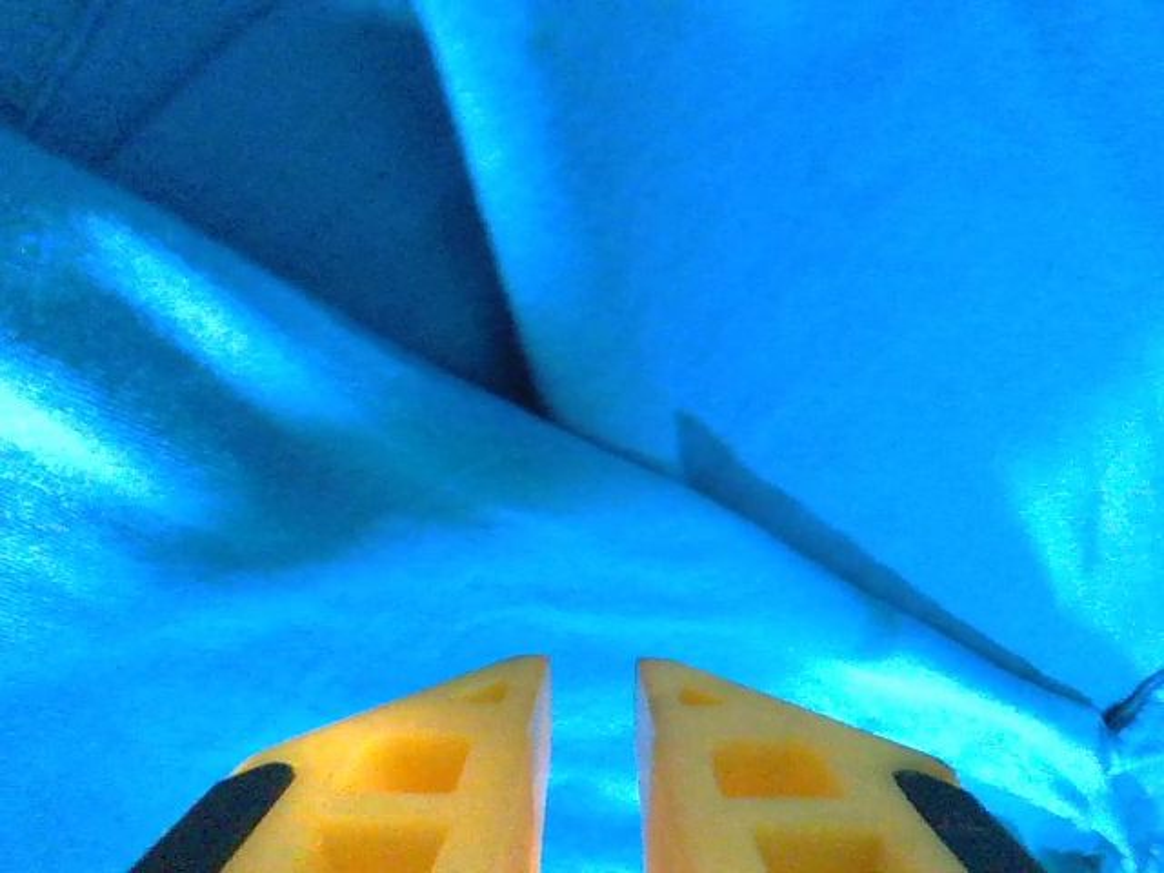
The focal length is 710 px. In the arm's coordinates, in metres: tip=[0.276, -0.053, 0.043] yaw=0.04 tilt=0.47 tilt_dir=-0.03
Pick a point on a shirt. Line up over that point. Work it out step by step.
Shirt: pixel (819, 273)
Spot straight below the gripper: (525, 587)
Gap right in the picture ~ 0.057 m
Gap up in the picture ~ 0.042 m
Picture right, in the arm's axes = (cos(yaw), sin(yaw)) = (cos(0.04), sin(0.04)) = (0.999, 0.040)
Picture up, in the arm's axes = (-sin(yaw), cos(yaw)) = (-0.040, 0.999)
Move = gap right * picture right + gap up * picture up = 0.057 * (0.999, 0.040) + 0.042 * (-0.040, 0.999) = (0.055, 0.044) m
Goal = tip + move = (0.276, -0.053) + (0.055, 0.044) = (0.331, -0.009) m
Length of the move = sqrt(0.055**2 + 0.044**2) = 0.070 m
Lined up before the move (within 0.02 m)? 0.070 >= 0.02, so no
